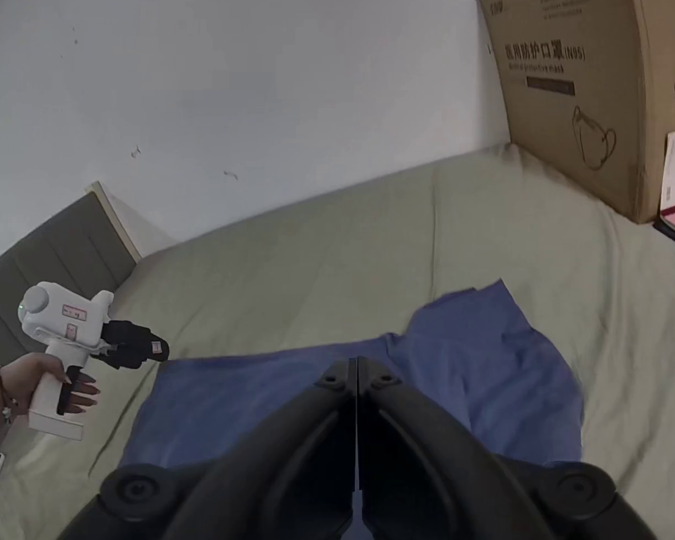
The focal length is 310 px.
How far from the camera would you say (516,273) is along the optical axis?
1.350ft

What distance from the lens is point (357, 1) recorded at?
26.20 inches

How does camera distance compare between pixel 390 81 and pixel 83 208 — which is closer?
pixel 390 81

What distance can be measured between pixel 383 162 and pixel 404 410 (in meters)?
0.95

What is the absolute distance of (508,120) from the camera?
0.81m

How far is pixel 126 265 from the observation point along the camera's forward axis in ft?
3.68

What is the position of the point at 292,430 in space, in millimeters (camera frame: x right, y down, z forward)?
(-11, 40, 73)

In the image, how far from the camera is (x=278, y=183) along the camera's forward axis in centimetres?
100.4

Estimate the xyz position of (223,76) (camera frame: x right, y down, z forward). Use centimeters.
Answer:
(-36.4, -58.6, 80.7)

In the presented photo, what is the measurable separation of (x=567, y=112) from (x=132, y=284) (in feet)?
4.47

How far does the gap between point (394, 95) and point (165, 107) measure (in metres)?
0.76

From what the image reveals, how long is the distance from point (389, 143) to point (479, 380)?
0.79m

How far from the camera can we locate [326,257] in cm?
64.6

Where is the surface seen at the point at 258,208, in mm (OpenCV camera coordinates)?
(-277, -209, 1061)

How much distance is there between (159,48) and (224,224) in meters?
0.67

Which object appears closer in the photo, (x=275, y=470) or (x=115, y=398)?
(x=275, y=470)

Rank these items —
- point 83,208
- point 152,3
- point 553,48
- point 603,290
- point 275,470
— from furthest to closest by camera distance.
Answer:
point 83,208 > point 152,3 > point 553,48 > point 603,290 > point 275,470

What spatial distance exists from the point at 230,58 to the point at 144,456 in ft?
3.29

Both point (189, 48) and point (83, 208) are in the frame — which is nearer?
point (189, 48)

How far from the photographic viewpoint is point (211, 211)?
3.544 ft

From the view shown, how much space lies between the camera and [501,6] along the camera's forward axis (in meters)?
0.54

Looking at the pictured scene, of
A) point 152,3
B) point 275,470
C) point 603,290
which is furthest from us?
point 152,3

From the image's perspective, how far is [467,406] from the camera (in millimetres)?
288
